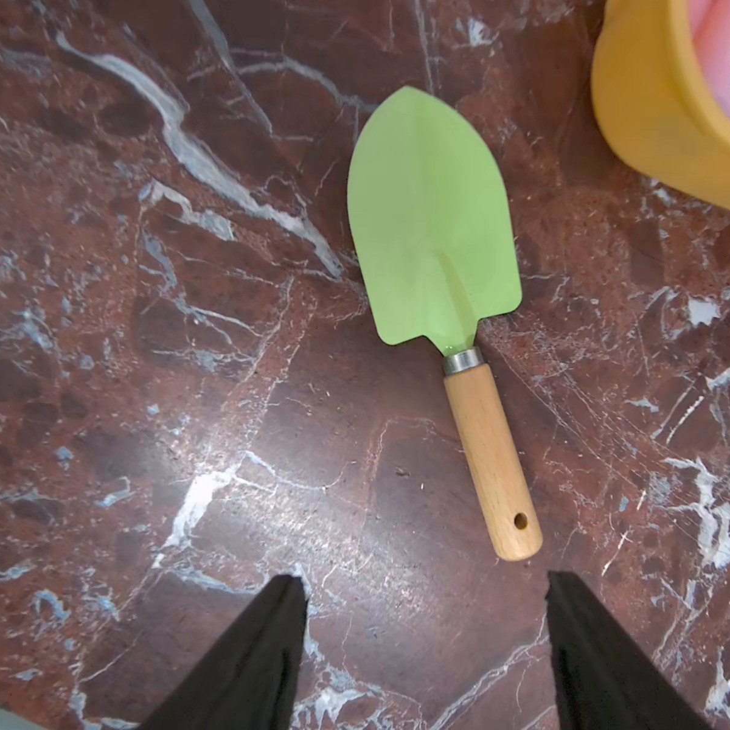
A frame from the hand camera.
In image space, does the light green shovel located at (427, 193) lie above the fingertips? yes
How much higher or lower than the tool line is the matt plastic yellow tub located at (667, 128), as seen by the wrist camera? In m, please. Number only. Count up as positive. +0.093
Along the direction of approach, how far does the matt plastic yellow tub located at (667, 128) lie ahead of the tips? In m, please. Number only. 0.114
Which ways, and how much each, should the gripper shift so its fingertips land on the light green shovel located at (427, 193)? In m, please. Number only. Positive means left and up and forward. [-0.002, +0.069, +0.130]
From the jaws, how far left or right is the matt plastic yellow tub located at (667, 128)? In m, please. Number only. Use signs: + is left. -0.092
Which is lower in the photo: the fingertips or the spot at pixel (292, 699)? the spot at pixel (292, 699)
